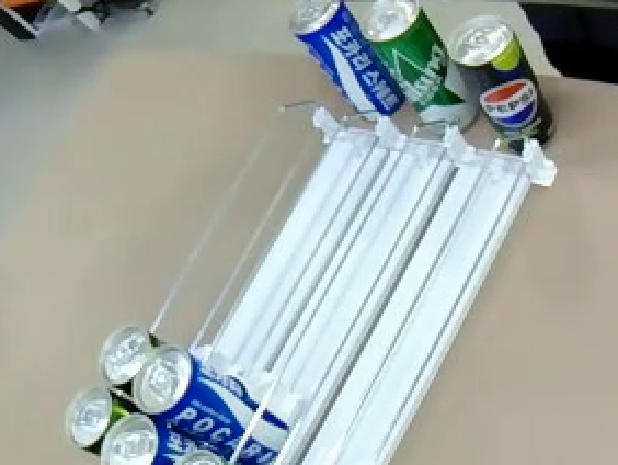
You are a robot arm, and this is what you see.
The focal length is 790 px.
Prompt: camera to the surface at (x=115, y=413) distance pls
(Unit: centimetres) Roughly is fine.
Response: Approximately 58 cm

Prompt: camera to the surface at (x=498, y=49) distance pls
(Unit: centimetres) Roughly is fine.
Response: Approximately 57 cm

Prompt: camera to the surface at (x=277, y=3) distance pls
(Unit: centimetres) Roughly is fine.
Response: Approximately 256 cm

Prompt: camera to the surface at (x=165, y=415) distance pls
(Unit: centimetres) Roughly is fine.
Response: Approximately 53 cm

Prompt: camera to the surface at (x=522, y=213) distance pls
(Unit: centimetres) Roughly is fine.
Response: Approximately 63 cm

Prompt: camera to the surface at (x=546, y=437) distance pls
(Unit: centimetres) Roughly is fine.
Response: Approximately 52 cm

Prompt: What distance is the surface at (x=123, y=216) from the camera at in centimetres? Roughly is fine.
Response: Approximately 91 cm

